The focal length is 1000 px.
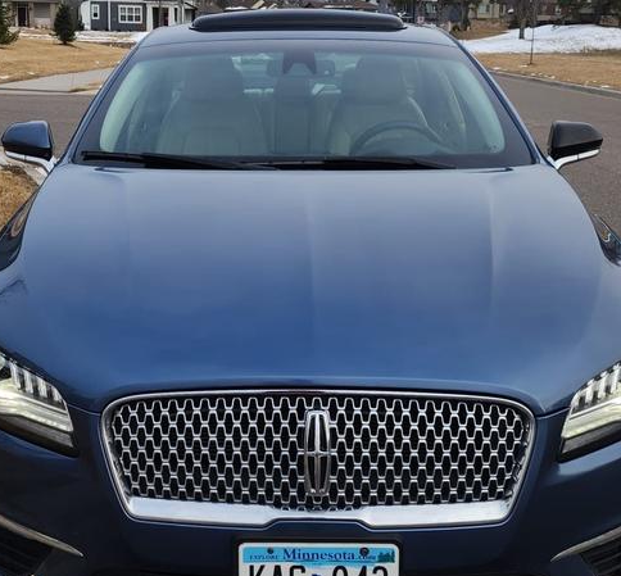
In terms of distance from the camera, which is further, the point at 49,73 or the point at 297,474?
the point at 49,73

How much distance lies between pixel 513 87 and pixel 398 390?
27.1 m

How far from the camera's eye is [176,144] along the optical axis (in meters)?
3.64

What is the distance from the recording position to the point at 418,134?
147 inches

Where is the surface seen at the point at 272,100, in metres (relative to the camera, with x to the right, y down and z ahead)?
(-0.14, -0.71, 3.83)

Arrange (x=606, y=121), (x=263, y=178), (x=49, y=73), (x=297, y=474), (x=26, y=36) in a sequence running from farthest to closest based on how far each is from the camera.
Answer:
(x=26, y=36) > (x=49, y=73) > (x=606, y=121) > (x=263, y=178) > (x=297, y=474)

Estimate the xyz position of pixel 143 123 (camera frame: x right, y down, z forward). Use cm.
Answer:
(-62, -61, 376)

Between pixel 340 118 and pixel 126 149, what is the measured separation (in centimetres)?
80

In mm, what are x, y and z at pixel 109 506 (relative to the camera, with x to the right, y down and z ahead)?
(-423, 459, 2113)

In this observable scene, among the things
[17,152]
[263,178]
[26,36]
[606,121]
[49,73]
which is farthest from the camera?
[26,36]

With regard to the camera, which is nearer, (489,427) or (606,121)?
(489,427)

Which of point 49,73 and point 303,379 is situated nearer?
point 303,379

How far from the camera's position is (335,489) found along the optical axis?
2.10 metres

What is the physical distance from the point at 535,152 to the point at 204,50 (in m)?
1.44

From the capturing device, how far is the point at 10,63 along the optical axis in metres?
27.2

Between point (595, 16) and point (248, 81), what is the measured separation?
79.9 meters

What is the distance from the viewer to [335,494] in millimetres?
2100

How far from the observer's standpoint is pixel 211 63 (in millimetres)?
4047

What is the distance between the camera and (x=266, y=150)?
3563 mm

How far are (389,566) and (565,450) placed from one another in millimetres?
456

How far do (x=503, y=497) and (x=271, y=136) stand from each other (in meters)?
1.89

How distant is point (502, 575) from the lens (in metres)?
2.12

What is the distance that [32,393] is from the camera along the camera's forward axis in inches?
88.5
